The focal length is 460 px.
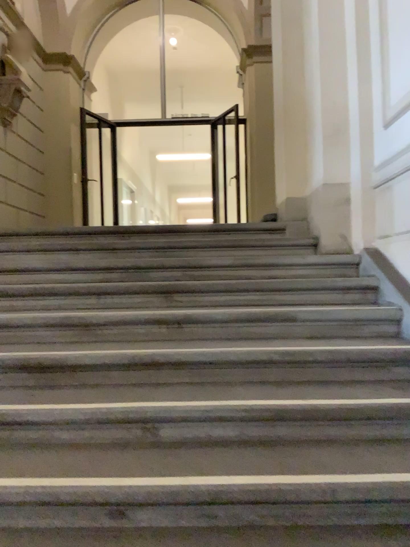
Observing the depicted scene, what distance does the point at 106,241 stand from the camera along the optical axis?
3354 millimetres

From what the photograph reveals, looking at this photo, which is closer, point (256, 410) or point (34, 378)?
point (256, 410)

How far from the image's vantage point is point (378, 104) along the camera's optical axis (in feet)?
9.00

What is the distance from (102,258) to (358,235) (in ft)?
5.55

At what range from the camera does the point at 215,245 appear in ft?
10.7

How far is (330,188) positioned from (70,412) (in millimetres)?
2192

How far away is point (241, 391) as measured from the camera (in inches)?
72.2

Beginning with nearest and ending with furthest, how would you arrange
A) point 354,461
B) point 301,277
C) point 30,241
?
point 354,461 < point 301,277 < point 30,241

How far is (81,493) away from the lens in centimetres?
137

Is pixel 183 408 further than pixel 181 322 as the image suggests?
No

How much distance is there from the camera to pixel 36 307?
2477 mm

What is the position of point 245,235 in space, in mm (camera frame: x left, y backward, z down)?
(-303, -3492, -281)

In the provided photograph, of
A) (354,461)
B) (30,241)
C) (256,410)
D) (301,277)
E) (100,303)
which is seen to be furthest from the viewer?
(30,241)

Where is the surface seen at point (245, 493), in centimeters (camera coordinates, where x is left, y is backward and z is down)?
(-12, -136, 66)

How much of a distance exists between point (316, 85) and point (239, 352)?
2.06m

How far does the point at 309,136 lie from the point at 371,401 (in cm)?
219

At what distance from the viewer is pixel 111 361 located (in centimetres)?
206

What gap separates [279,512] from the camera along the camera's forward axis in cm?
138

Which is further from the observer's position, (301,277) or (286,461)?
(301,277)

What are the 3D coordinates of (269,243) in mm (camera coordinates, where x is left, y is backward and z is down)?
(-455, -3299, -204)

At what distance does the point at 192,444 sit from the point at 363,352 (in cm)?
87

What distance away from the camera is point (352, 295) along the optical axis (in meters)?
2.55

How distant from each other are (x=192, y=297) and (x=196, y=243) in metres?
0.81
